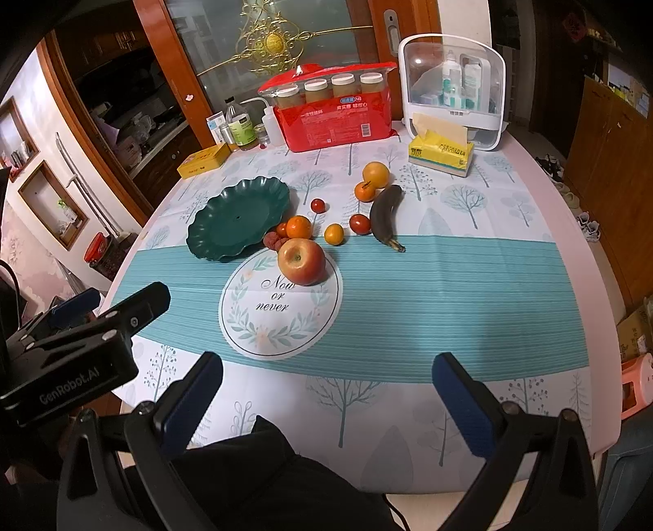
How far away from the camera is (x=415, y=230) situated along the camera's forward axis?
391mm

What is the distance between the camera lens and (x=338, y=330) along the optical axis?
1.070 ft

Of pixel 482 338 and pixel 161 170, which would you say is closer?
pixel 482 338

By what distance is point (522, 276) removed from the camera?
30.1 cm

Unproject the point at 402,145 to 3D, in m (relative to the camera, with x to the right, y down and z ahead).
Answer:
(0.192, -0.348, 0.552)

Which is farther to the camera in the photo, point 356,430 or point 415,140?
point 415,140

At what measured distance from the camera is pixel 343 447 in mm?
242

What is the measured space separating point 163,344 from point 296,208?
36.7 centimetres

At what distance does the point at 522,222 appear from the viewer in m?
0.351

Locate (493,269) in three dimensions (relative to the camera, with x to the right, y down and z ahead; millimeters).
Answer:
(253, -18, 320)

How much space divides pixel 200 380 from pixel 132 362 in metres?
0.031

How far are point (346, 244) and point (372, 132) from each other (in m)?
0.374

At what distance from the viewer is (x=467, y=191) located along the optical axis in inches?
16.46

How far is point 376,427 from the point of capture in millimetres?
248

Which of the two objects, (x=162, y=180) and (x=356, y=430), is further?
(x=162, y=180)

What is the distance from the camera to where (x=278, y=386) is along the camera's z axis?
0.980 feet
